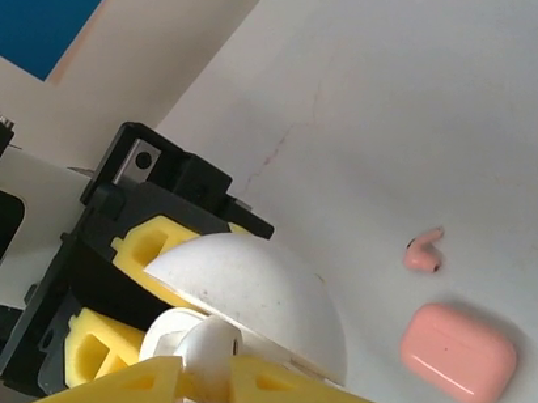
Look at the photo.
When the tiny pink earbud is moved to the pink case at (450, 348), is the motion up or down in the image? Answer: down
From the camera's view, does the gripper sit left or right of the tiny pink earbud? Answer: left
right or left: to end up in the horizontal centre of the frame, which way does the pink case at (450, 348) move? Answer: left
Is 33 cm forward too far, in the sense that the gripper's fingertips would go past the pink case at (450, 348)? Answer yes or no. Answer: Yes
